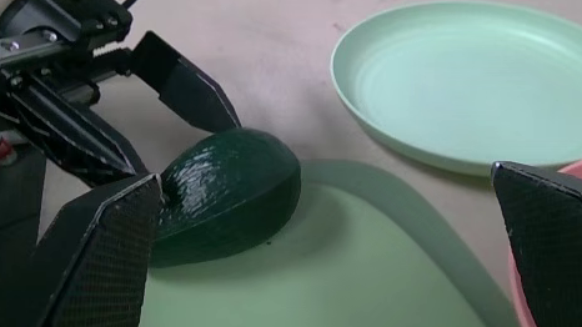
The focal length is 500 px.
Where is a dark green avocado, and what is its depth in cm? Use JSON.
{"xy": [231, 189], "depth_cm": 21.3}
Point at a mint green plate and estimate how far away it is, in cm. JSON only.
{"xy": [465, 86], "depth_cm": 32.9}
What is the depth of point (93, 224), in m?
0.071
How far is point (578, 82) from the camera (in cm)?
31.8
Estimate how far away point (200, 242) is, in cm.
21.3
